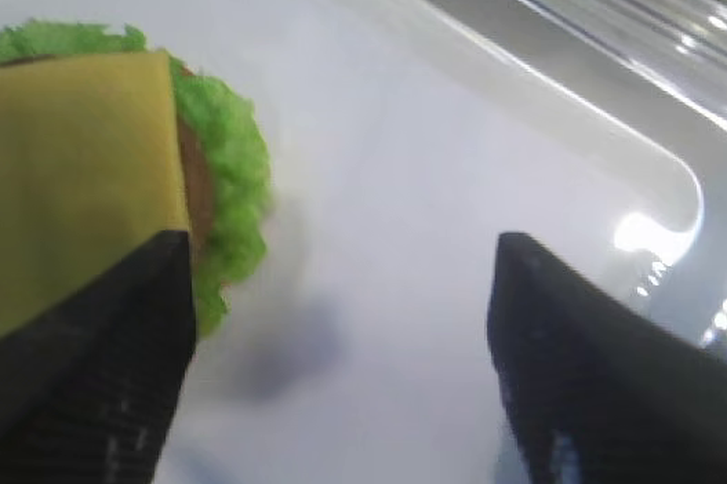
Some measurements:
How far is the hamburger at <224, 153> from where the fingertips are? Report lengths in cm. 10 centimetres
